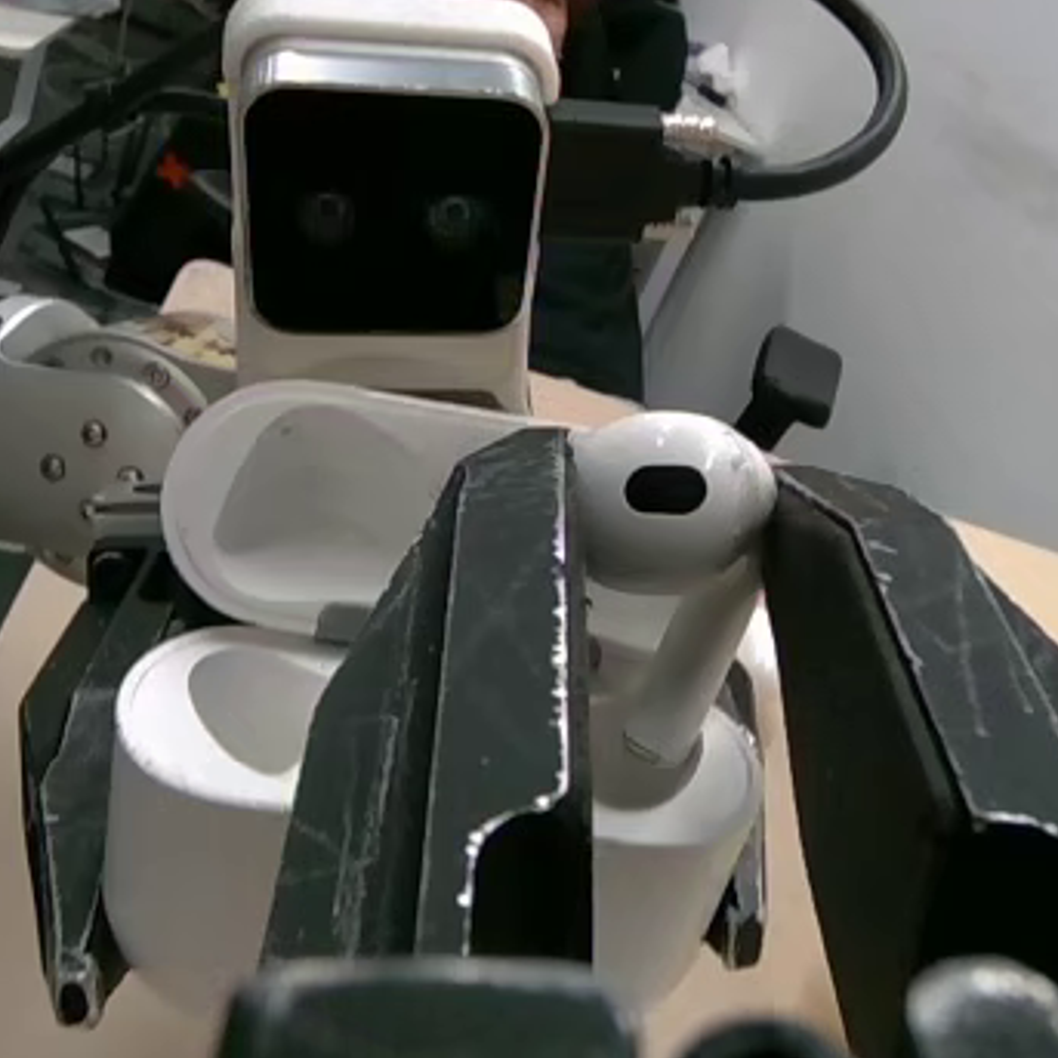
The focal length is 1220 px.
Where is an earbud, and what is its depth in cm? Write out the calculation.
Position in the image: (673, 491)
Opposite edges: (675, 414), (675, 590)
Span in the image = 590 - 414 = 176 px
Physical span ≈ 1.4 cm
Distance from the camera = focal length × physical span / span in the image = 1220 × 1.4 / 176 = 9.7 cm
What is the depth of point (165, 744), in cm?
11.3
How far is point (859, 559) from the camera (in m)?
0.077
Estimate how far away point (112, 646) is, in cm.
14.1
